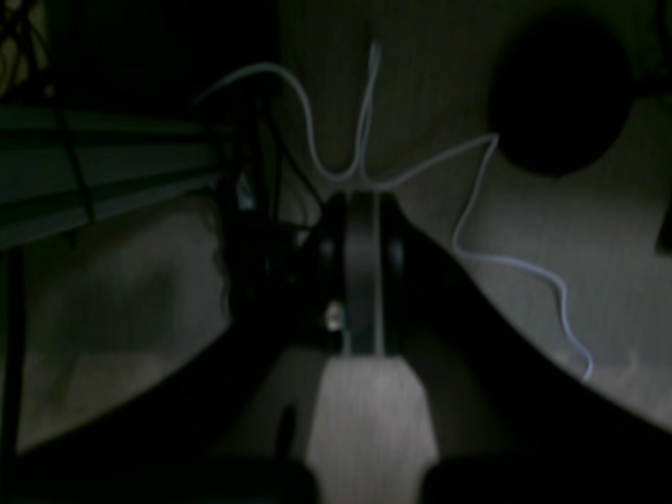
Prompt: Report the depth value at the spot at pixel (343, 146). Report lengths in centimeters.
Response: ~31.5 centimeters

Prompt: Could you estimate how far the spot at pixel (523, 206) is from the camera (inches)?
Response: ~13.0 inches

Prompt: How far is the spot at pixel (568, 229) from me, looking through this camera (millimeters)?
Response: ~337 millimeters

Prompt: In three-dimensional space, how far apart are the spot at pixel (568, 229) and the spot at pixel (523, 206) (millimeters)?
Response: ~52 millimeters

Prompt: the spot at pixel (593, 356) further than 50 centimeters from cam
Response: no

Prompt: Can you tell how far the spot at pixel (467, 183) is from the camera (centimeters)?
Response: ~32.3 centimeters

